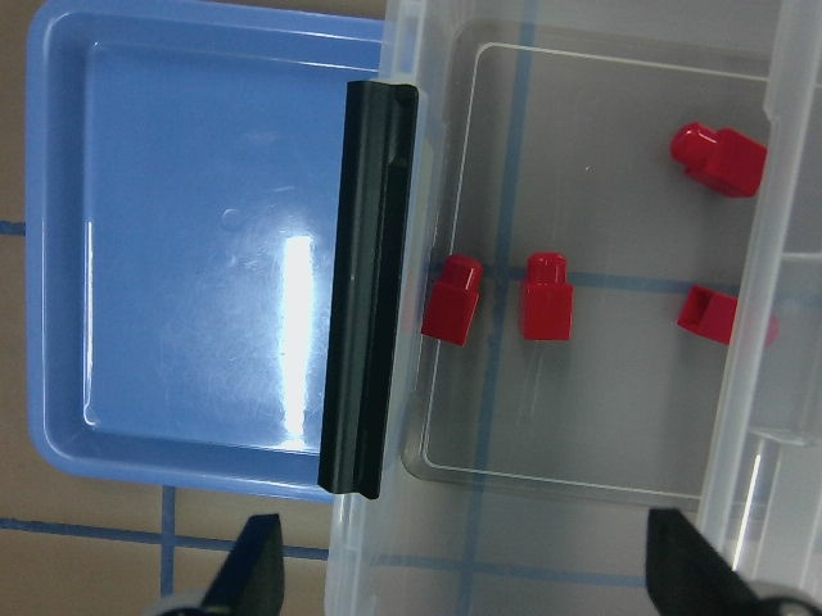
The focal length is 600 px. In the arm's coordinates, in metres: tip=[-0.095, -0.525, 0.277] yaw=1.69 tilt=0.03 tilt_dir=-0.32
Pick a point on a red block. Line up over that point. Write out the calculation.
Red block: pixel (721, 159)
Spot straight below the gripper: (438, 338)
Error right in the picture ~ 0.180 m
Error up in the picture ~ 0.118 m
Picture right, in the arm's axes = (cos(yaw), sin(yaw)) = (cos(1.69), sin(1.69)) = (-0.119, 0.993)
Picture up, in the arm's axes = (-sin(yaw), cos(yaw)) = (-0.993, -0.119)
Move = error right * picture right + error up * picture up = 0.180 * (-0.119, 0.993) + 0.118 * (-0.993, -0.119) = (-0.139, 0.165) m
Target = tip + move = (-0.095, -0.525) + (-0.139, 0.165) = (-0.234, -0.360) m
Length of the move = sqrt((-0.139)**2 + 0.165**2) = 0.216 m
Lined up to begin with (within 0.02 m)? 0.216 >= 0.02, so no
